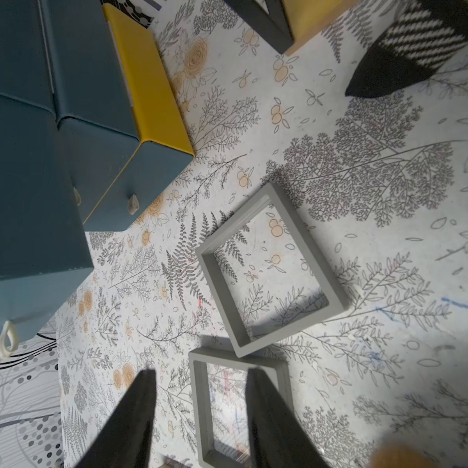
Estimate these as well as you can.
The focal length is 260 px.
Is the grey box at (270, 195) positioned to the left or right of the gripper in this frame?
Answer: right
